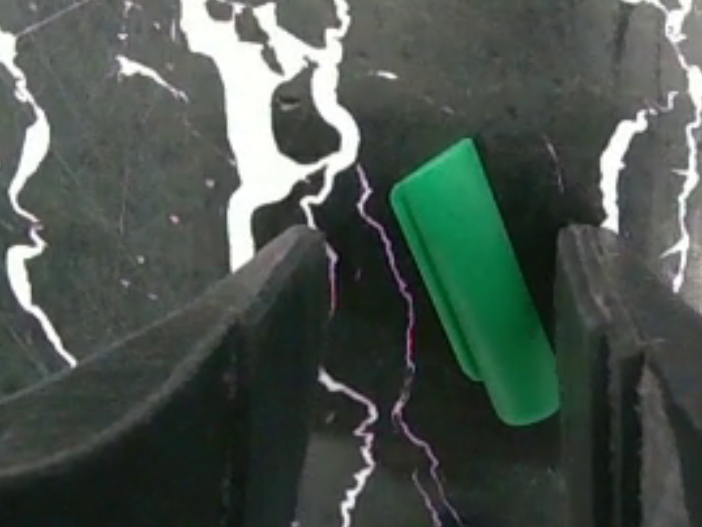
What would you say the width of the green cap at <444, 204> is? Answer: About 13 millimetres
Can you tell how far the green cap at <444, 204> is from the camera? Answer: About 142 millimetres
